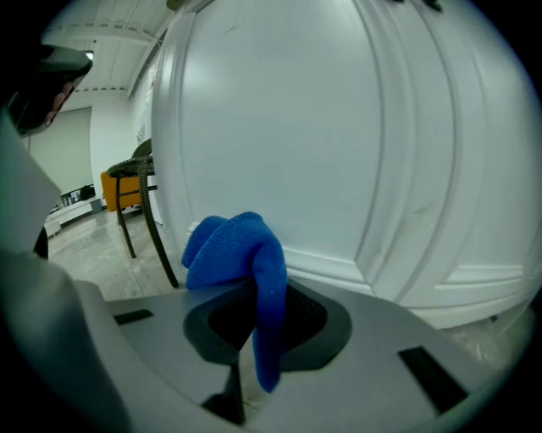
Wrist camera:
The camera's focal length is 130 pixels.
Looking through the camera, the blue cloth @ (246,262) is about 4 in away.
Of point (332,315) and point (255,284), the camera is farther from point (255,284).
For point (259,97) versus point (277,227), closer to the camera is point (259,97).
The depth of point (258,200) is 4 in.
